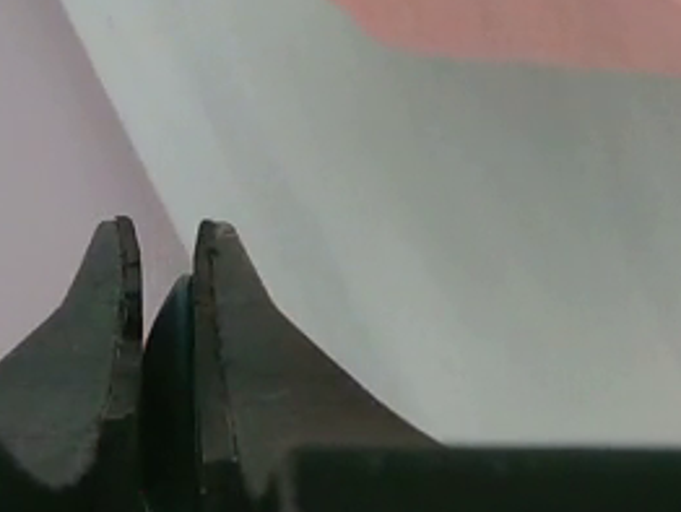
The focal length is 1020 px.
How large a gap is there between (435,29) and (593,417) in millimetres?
171

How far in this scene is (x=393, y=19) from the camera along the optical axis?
0.319 m

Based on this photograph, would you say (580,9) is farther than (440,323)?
No

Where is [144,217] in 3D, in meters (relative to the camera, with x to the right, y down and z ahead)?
(-0.165, -0.032, 0.848)

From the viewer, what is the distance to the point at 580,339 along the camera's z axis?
38.1 cm

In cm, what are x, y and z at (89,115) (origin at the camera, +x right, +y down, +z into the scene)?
(-20.9, -11.6, 82.5)

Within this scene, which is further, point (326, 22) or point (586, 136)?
point (326, 22)

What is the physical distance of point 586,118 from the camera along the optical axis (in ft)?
1.024

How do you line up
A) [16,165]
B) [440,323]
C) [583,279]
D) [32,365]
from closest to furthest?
[32,365] → [583,279] → [440,323] → [16,165]

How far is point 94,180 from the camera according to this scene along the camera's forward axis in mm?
829

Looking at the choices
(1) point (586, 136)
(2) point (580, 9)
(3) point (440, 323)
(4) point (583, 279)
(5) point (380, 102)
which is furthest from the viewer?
(3) point (440, 323)

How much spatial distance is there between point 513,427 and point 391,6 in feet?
0.731

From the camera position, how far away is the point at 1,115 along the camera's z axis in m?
0.796

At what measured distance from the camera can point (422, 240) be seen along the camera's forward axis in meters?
0.447

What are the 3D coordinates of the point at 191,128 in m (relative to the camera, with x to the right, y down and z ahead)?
(-0.096, -0.081, 0.644)

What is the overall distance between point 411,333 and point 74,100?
0.432 m

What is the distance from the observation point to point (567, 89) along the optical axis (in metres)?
0.311

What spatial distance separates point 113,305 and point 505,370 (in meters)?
0.352

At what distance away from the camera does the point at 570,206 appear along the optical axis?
343 mm

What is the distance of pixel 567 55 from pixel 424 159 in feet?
0.464

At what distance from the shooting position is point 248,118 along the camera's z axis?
54.8cm

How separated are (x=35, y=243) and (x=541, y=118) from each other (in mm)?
575

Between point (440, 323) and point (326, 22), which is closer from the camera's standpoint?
point (326, 22)
